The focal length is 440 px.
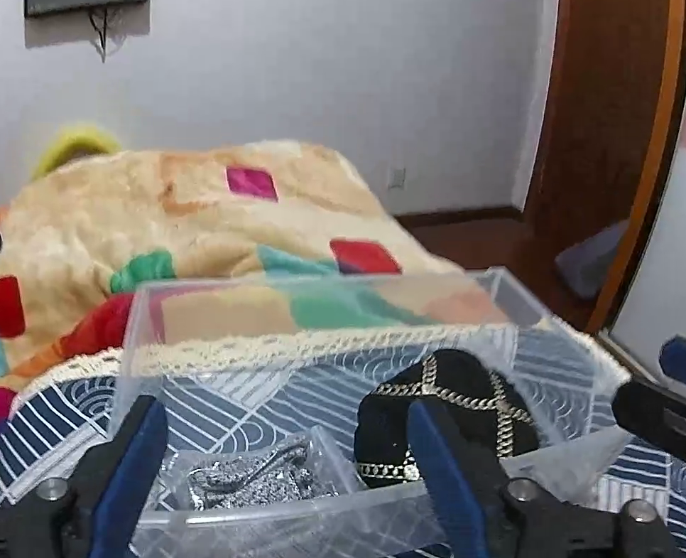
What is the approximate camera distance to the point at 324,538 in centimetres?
15.2

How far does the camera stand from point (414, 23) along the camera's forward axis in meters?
1.564

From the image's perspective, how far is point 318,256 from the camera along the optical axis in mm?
596

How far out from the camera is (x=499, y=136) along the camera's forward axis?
209.3 centimetres

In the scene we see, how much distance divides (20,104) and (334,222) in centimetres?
116.2

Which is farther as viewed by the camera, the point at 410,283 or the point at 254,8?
the point at 254,8

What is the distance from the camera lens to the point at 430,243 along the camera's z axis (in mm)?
1985

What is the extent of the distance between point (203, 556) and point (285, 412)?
0.128m

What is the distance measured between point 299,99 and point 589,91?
1.411m

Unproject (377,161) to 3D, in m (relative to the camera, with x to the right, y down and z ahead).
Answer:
(0.154, -0.503, 1.825)

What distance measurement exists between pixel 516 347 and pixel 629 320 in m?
1.247

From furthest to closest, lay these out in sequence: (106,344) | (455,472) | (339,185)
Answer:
1. (339,185)
2. (106,344)
3. (455,472)

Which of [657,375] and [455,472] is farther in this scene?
[657,375]

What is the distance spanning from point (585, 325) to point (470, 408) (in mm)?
1557

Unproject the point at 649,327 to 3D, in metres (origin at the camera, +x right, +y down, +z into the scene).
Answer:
(0.996, 0.143, 1.150)

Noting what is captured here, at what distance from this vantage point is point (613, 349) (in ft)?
4.101

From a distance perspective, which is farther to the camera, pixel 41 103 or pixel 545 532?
pixel 41 103

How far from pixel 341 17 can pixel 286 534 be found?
5.463ft

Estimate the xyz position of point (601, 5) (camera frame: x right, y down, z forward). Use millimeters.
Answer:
(1278, -1292, 1512)

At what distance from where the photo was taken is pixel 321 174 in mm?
824

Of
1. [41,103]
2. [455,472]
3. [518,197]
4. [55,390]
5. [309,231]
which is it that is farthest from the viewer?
[518,197]

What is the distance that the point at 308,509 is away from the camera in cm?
13.6

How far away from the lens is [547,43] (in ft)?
6.150
